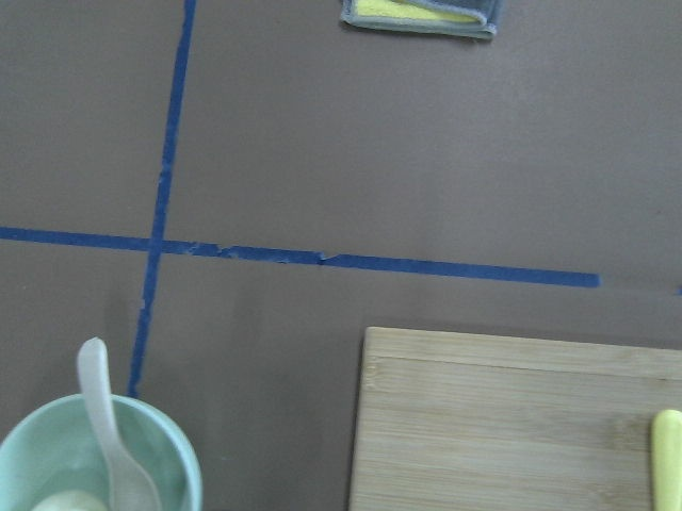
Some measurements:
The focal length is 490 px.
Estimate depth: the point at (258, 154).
About 37.9 centimetres from the camera.

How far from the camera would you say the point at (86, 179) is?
I'd estimate 38.6 centimetres.

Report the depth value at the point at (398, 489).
Its depth is about 32.4 centimetres.

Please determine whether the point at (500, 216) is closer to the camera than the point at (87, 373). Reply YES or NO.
NO

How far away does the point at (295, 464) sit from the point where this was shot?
Its depth is about 34.6 centimetres.

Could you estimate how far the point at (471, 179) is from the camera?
The depth is 36.4 centimetres.

